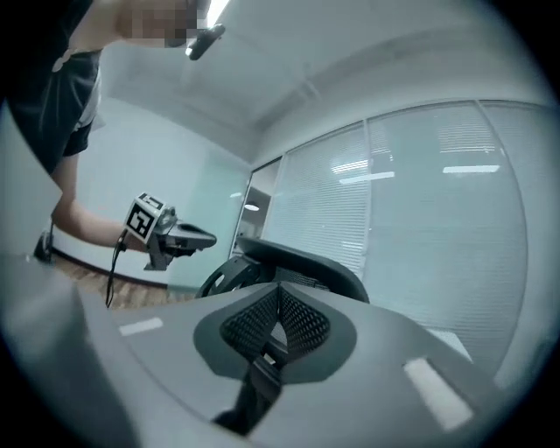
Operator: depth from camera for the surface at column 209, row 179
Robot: About 1938mm.
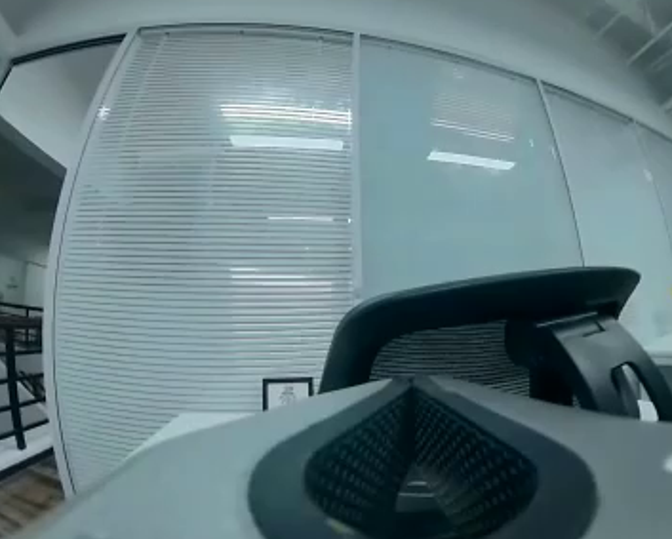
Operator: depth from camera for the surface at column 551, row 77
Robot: About 1186mm.
